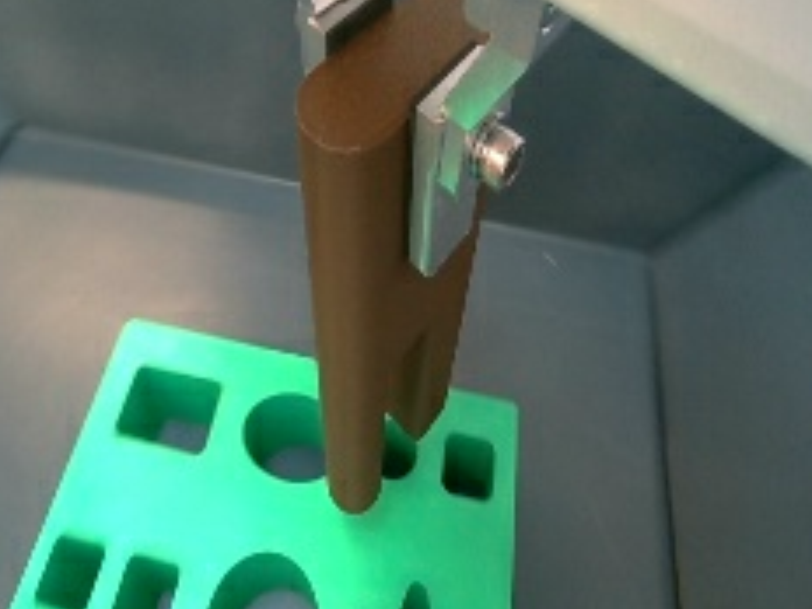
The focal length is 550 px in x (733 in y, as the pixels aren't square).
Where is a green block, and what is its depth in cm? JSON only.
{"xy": [166, 495], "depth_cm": 27.9}
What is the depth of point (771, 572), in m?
0.265
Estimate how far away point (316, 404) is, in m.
0.306
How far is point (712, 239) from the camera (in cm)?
36.5
